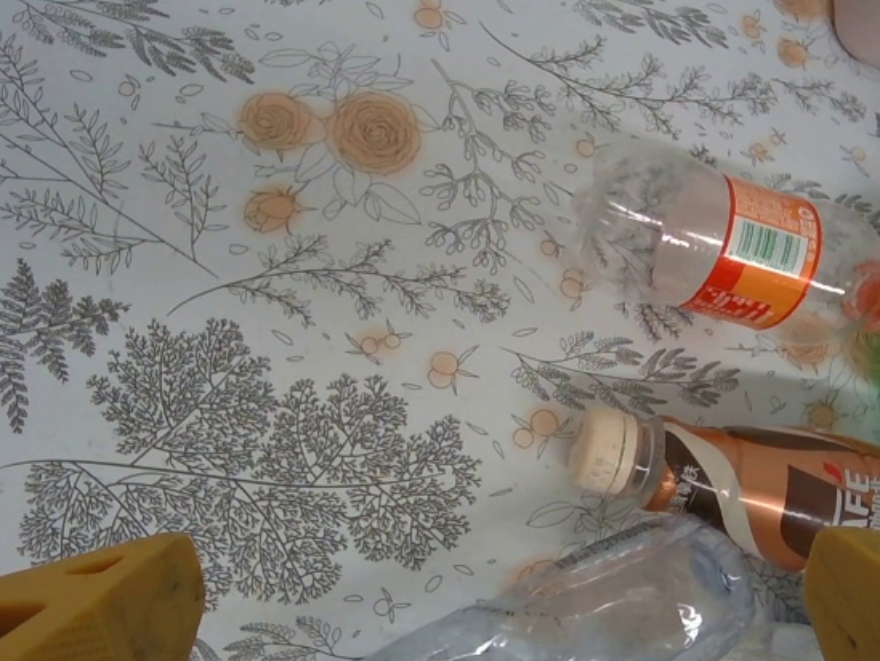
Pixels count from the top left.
Would light from a torch held at the brown bottle at x=770, y=486 have to travel left or right across the picture to reach the white cap at x=601, y=456?
left

In image pixels, stepping by dx = x of the brown bottle at x=770, y=486 minus x of the white cap at x=601, y=456 moves you which way, left or right?
right

